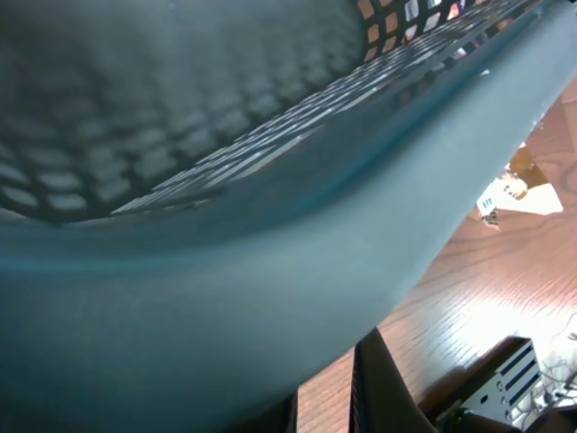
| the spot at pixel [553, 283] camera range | 61.2 centimeters |
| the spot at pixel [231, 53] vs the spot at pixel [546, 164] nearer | the spot at pixel [231, 53] |
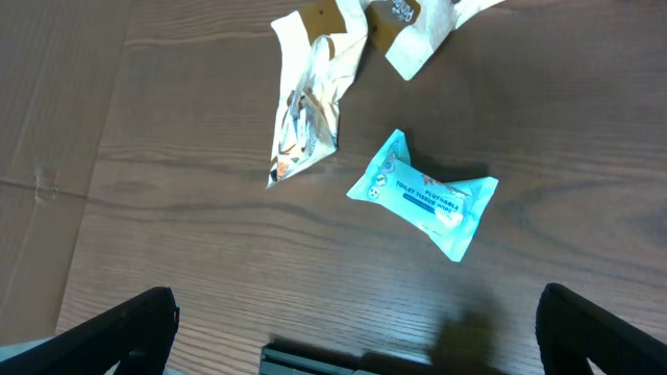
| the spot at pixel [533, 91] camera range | 34.0 centimeters |
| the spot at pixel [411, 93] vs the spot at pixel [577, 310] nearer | the spot at pixel [577, 310] |
